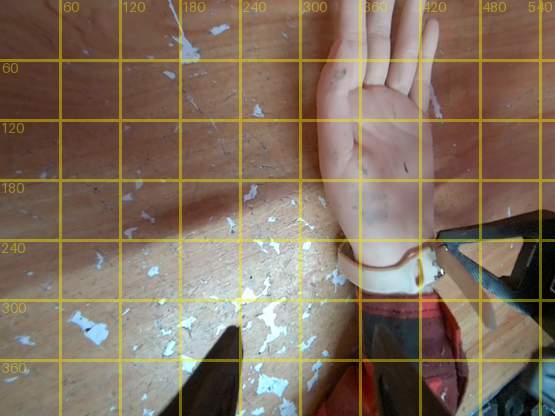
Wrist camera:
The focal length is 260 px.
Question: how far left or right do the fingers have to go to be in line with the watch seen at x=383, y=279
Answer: It comes to 4.8 centimeters right.

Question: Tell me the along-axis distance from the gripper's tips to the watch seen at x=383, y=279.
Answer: The watch seen at x=383, y=279 is 5.7 centimeters ahead.

